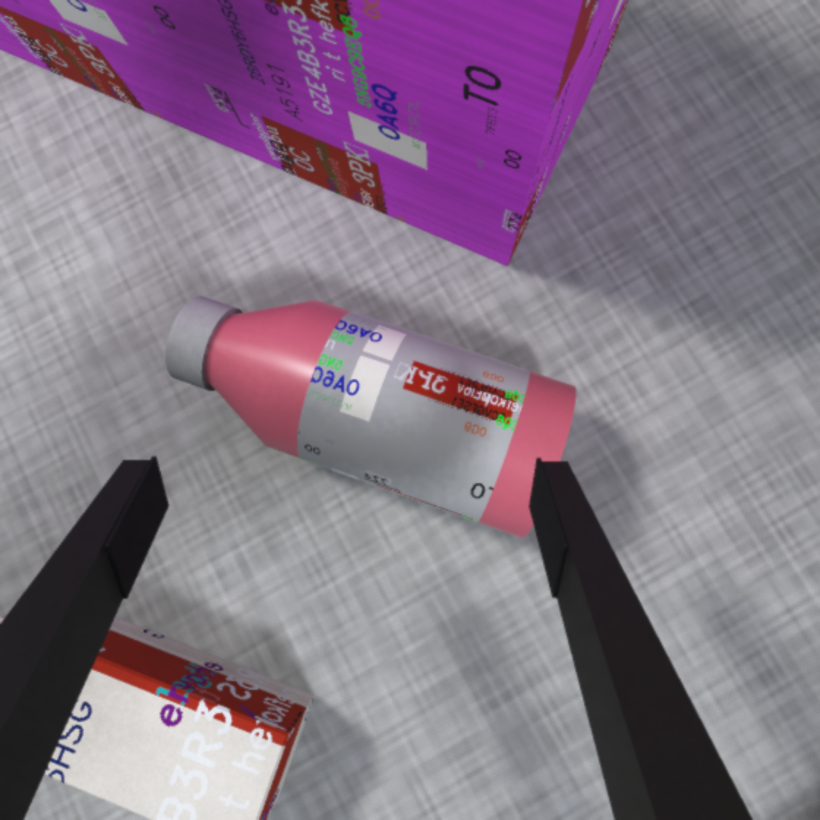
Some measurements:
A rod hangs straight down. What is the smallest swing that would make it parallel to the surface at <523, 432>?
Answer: 84°
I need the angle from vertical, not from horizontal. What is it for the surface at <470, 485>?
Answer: 51°
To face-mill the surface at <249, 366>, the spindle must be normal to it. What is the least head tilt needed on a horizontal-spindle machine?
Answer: 60°
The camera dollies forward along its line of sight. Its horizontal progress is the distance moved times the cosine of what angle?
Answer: 81°
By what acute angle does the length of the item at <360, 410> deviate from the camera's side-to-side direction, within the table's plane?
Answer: 20°
